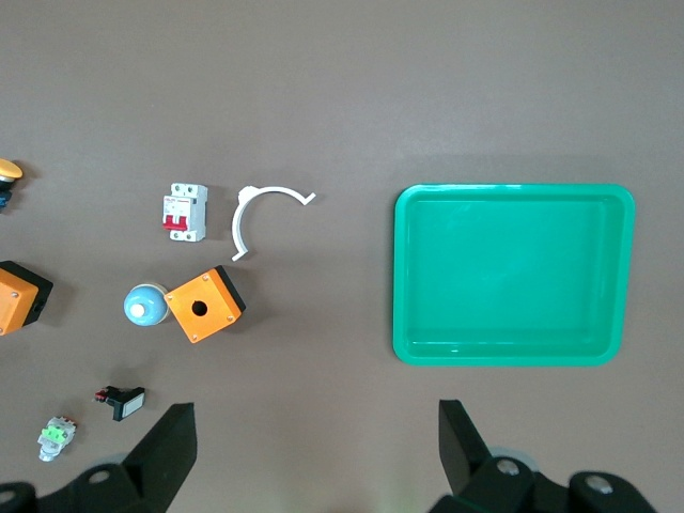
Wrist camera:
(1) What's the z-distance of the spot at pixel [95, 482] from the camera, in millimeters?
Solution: 100 mm.
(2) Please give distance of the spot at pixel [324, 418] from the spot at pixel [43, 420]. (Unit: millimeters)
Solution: 455 mm.
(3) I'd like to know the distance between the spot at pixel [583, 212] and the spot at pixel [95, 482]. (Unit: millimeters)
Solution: 648 mm.
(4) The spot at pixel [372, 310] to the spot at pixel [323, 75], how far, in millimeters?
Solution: 343 mm.
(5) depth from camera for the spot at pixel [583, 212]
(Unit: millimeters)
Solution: 591 mm.
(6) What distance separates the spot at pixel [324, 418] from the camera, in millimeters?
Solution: 653 mm.
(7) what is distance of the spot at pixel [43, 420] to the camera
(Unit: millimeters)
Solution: 662 mm.
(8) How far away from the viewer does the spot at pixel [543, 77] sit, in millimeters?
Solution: 563 mm.
